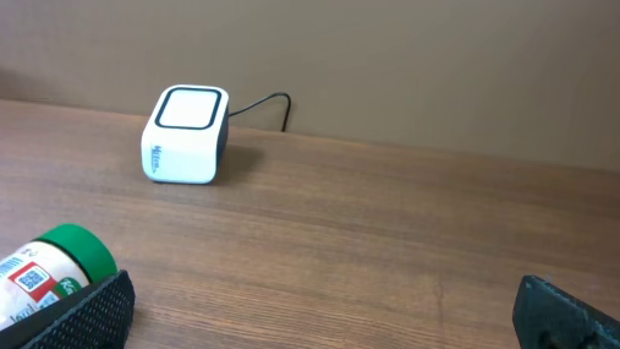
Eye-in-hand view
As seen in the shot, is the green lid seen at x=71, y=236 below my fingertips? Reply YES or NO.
NO
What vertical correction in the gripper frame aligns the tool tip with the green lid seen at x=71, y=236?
down by 0.106m
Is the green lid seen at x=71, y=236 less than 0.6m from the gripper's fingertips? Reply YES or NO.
YES
